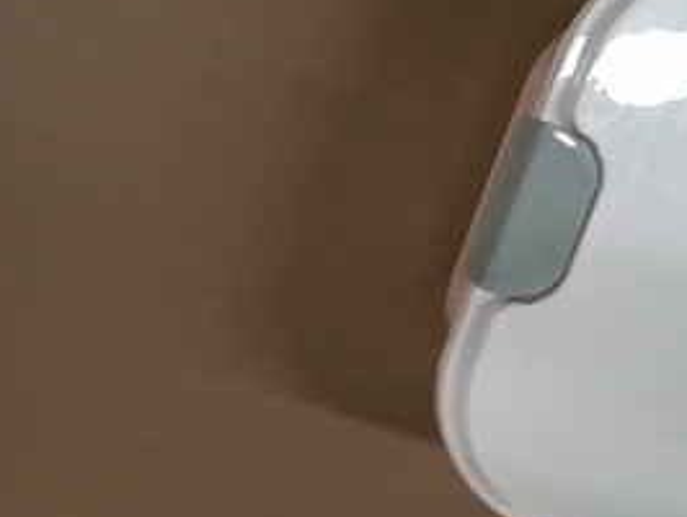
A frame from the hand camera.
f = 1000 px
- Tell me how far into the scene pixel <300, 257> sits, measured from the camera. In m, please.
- 0.518m
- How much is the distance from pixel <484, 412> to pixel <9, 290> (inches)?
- 10.4in
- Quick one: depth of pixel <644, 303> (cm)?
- 37.2cm
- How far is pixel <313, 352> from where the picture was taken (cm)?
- 52.9cm
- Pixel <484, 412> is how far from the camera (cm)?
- 37.7cm
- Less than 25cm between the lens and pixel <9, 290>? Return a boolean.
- false
